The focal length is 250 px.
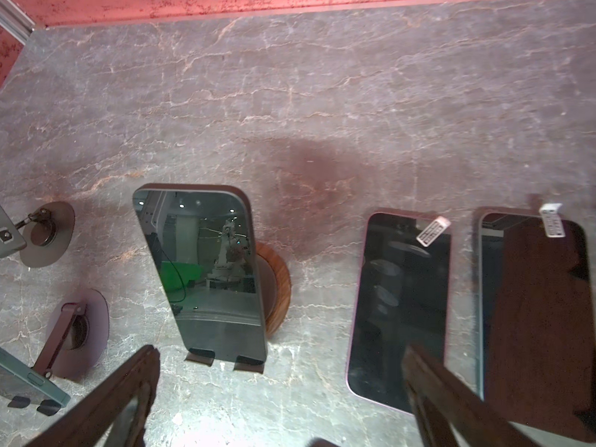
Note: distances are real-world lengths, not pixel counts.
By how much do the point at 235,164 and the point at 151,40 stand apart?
10.86 inches

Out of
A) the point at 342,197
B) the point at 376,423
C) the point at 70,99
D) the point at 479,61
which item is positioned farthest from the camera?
the point at 70,99

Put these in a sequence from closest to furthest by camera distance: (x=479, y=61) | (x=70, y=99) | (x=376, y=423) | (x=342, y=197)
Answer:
1. (x=376, y=423)
2. (x=342, y=197)
3. (x=479, y=61)
4. (x=70, y=99)

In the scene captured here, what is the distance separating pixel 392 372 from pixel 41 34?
750mm

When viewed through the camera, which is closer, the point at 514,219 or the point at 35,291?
the point at 514,219

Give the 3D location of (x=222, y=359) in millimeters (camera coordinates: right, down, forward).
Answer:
(-63, 105, 206)

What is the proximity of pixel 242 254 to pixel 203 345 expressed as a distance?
4.02 inches

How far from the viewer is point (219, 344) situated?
0.197 metres

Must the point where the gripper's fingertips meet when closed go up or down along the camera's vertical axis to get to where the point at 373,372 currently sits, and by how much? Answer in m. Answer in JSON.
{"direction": "down", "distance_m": 0.065}

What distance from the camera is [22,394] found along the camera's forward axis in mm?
204

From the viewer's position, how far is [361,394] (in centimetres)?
21.0

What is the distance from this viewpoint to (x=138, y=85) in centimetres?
35.2

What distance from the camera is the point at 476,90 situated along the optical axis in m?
0.275

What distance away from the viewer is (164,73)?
1.149 feet

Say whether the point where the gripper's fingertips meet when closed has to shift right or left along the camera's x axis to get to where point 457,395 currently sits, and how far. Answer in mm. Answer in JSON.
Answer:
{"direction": "right", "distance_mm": 52}

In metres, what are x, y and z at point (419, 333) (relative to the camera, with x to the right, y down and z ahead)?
(0.097, 0.083, 0.215)

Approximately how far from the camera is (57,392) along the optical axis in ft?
0.675

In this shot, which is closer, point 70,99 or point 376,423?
point 376,423

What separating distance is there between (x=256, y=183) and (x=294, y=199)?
0.048 metres

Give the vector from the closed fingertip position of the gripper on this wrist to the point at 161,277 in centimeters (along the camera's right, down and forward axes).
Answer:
(-8.6, -1.3, 7.4)

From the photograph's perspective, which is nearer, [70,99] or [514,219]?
[514,219]

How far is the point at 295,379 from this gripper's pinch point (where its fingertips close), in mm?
152

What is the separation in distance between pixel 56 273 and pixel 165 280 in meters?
0.234

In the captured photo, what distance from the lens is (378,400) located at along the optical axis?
0.683 ft

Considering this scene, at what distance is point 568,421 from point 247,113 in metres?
0.374

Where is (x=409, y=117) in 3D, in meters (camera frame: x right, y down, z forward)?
(0.117, -0.106, 0.277)

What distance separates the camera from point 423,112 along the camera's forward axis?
27.6cm
